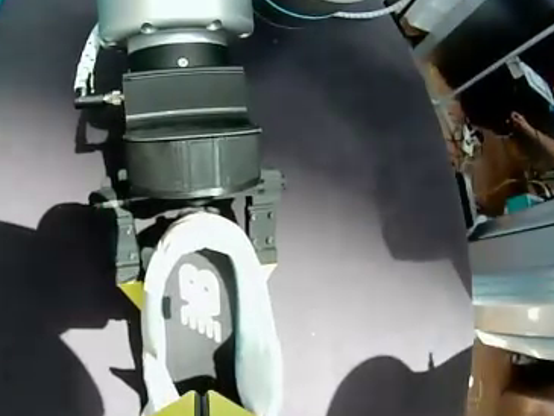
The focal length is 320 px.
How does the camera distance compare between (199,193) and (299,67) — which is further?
(299,67)

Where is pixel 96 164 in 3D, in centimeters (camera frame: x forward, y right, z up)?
(27.1, -16.8, 4.8)

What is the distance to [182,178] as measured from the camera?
0.437ft

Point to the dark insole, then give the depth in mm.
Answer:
(204, 305), 234 mm

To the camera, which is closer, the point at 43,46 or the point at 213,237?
the point at 213,237

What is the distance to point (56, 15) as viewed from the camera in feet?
0.998

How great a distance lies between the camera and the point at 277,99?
0.353 meters

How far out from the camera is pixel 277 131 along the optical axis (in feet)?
1.117

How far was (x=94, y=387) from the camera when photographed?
0.217 metres

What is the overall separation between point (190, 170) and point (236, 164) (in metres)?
0.021

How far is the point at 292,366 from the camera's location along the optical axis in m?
0.281

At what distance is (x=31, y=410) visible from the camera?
0.186m

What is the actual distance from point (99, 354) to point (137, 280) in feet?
0.294

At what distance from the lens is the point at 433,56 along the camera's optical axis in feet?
5.573

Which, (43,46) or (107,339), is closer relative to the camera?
(107,339)

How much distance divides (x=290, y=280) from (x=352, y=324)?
0.276 ft

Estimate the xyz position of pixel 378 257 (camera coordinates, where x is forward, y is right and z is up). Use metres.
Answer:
(0.342, 0.114, -0.050)

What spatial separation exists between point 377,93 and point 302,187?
0.647 feet
